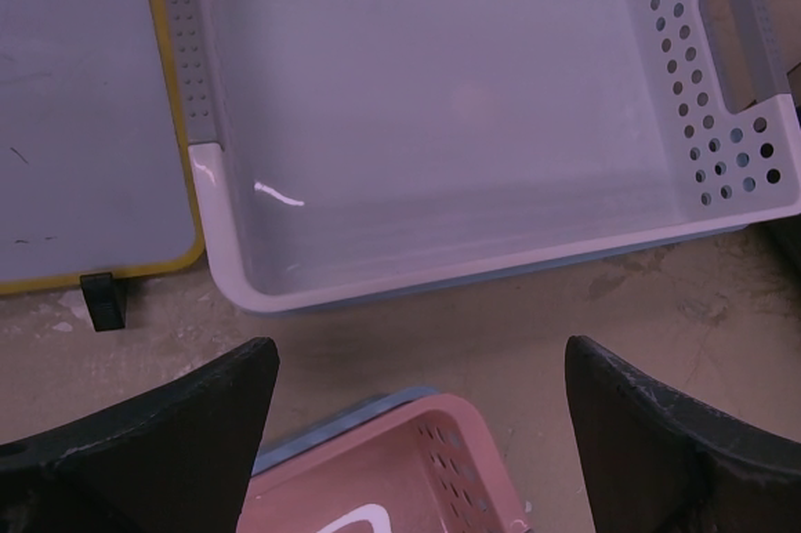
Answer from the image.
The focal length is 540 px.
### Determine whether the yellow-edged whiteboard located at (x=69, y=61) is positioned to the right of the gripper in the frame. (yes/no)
No

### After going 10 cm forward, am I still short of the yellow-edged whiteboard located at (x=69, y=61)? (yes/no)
Yes

